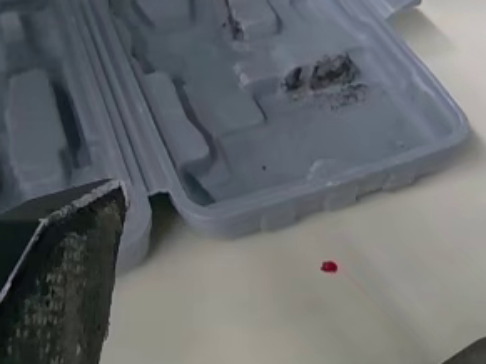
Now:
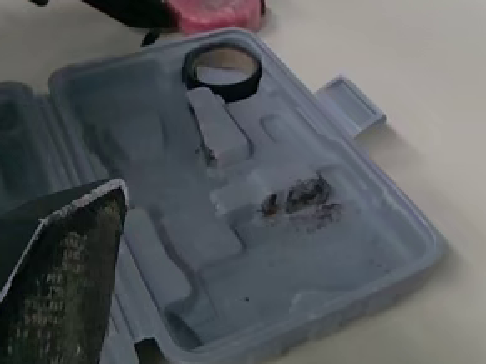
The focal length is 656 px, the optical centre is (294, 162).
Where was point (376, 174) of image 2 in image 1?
[407, 56]
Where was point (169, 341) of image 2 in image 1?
[183, 196]
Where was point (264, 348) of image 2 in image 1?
[279, 211]
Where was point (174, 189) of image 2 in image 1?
[198, 58]
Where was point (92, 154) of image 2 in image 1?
[118, 19]
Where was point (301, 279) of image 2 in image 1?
[321, 152]
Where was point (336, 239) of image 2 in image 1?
[360, 117]
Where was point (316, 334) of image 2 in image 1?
[332, 205]
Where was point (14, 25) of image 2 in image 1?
out of view
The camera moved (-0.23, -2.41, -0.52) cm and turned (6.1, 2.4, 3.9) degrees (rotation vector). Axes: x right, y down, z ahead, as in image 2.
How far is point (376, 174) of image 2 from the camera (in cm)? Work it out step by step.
Same point in image 1: (407, 56)
Lens distortion: small
Corrected for the turn = (407, 56) rotated by (-6.1, -2.4, -3.9) degrees = (373, 121)
Shift in y = 121 - 174 = -53 px
Pixels from centre = 121 - 162 = -41 px
Depth = (focal length * move down - pixels from centre * move ahead) / shift = (656 * (-2.41) - (-41) * (-0.52)) / (-53) = (-1580.96 - 21.32) / (-53) = -1602.28 / (-53) = 30.2 cm
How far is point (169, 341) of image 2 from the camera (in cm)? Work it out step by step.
Same point in image 1: (183, 196)
Lens distortion: small
Corrected for the turn = (183, 196) rotated by (-6.1, -2.4, -3.9) degrees = (158, 276)
Shift in y = 276 - 341 = -65 px
Pixels from centre = 276 - 162 = 114 px
Depth = (focal length * move down - pixels from centre * move ahead) / shift = (656 * (-2.41) - 114 * (-0.52)) / (-65) = (-1580.96 - (-59.28)) / (-65) = -1521.68 / (-65) = 23.4 cm
